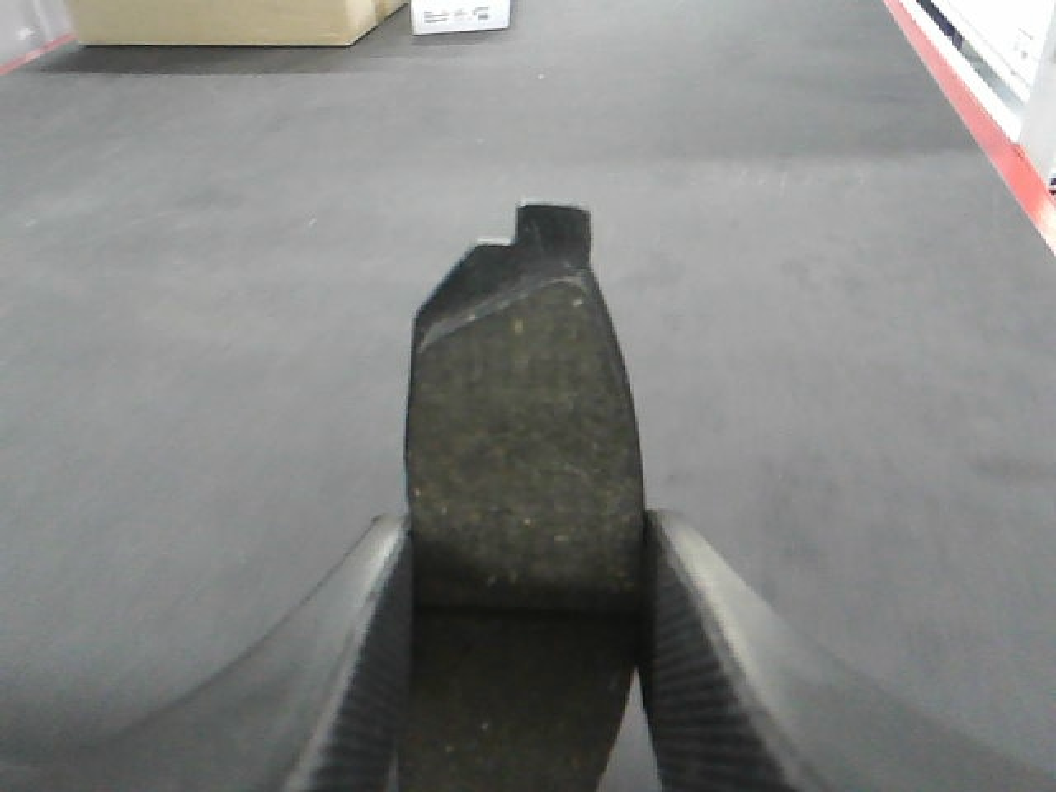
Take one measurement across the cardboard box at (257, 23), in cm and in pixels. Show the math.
True size: about 45.9 cm
Edges: (73, 23), (377, 23)
Size in the image = 377 - 73 = 304 px
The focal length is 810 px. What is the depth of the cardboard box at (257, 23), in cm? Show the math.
Distance = focal length * true size / size in the image = 810 * 45.9 / 304 = 122.3 cm
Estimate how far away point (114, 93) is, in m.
1.074
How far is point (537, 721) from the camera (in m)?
0.133
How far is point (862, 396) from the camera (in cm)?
49.5
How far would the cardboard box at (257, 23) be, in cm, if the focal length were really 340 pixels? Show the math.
Distance = focal length * true size / size in the image = 340 * 45.9 / 304 = 51.3 cm
